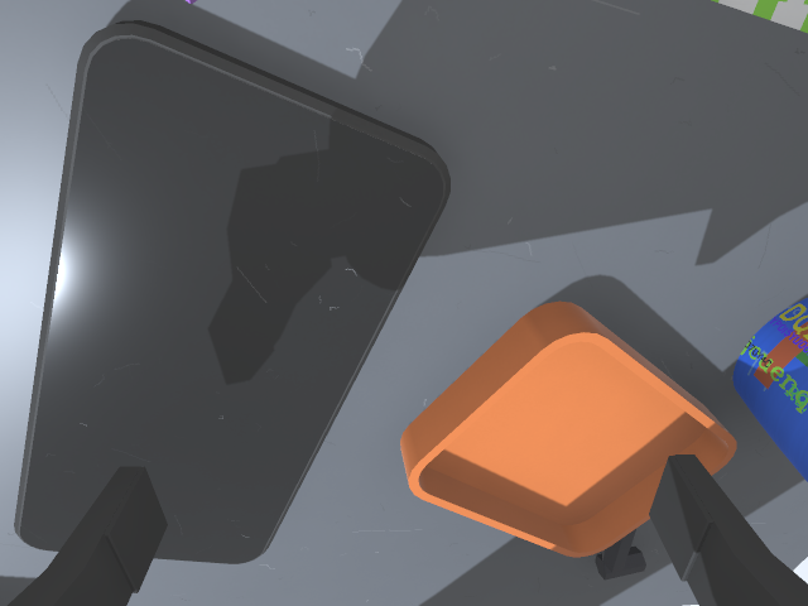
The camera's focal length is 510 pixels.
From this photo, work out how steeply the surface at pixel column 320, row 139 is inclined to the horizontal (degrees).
Approx. 0 deg.

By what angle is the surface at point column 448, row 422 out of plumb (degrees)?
Approx. 0 deg.

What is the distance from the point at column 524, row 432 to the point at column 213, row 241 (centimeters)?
Approx. 11 cm.

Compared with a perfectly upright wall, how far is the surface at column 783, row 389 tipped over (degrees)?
Approx. 7 deg.

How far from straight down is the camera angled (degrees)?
Approx. 35 deg.

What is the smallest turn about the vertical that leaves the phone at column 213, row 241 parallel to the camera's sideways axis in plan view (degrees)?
Approx. 65 deg.

